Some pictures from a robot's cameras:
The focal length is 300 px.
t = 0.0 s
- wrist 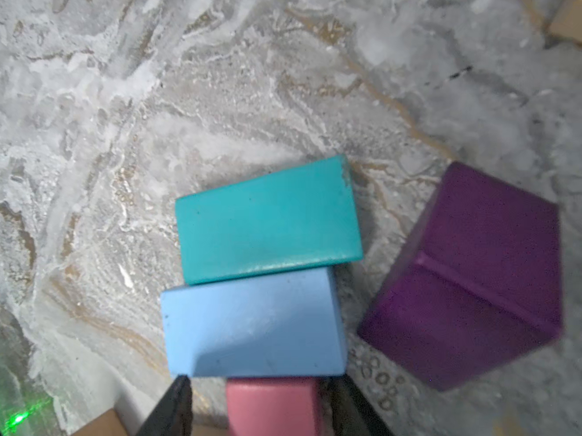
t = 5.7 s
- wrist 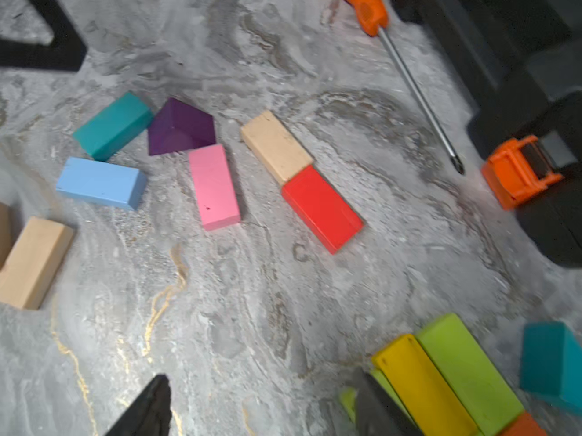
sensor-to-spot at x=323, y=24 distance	0.301 metres
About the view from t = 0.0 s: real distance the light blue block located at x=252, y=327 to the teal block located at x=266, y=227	0.029 metres
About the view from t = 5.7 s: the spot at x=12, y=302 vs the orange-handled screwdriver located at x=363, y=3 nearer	the spot at x=12, y=302
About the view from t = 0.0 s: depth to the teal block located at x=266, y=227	0.089 metres
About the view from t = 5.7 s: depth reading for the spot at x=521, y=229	0.243 metres
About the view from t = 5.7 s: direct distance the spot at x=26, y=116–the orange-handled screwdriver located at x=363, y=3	0.322 metres
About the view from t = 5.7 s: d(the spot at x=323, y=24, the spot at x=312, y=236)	0.207 metres
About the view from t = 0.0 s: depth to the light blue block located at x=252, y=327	0.089 metres
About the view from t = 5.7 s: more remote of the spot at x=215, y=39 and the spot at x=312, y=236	the spot at x=215, y=39
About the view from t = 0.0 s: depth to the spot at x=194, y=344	0.093 metres
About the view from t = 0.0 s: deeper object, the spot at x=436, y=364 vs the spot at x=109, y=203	the spot at x=109, y=203
